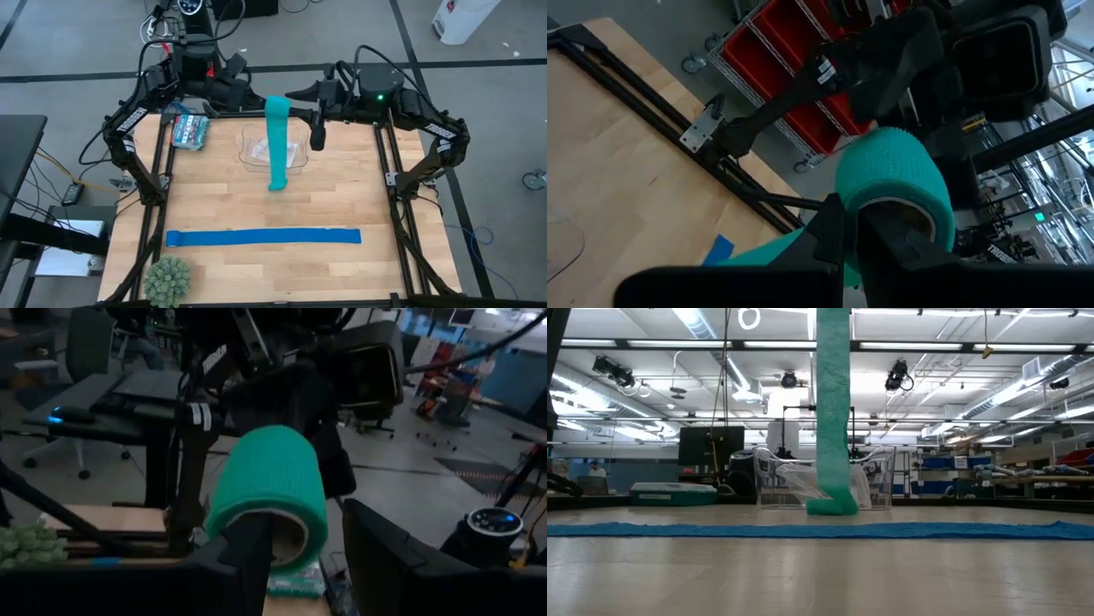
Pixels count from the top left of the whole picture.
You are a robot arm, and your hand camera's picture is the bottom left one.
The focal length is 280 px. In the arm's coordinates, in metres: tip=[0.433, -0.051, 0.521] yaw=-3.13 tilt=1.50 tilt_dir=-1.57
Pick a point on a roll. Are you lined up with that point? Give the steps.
Roll: at (269, 493)
Spot straight below the gripper: (302, 510)
Gap right in the image ≈ -0.015 m
Gap up in the image ≈ -0.012 m (measured in the arm's xy plane; from this camera angle, the point appears above the landing spot)
Image right, in the arm's axes = (cos(yaw), sin(yaw)) = (cos(-3.13), sin(-3.13)) = (-1.000, -0.012)
Image up, in the arm's axes = (-sin(yaw), cos(yaw)) = (0.012, -1.000)
Move = gap right · image right + gap up · image up = -0.015 · (-1.000, -0.012) + (-0.012) · (0.012, -1.000) = (0.015, 0.012) m
Target = tip + move = (0.433, -0.051) + (0.015, 0.012) = (0.448, -0.039) m
Distance to move = √(0.015² + 0.012²) = 0.019 m
Lined up (within 0.02 m)? 0.019 < 0.02, so yes
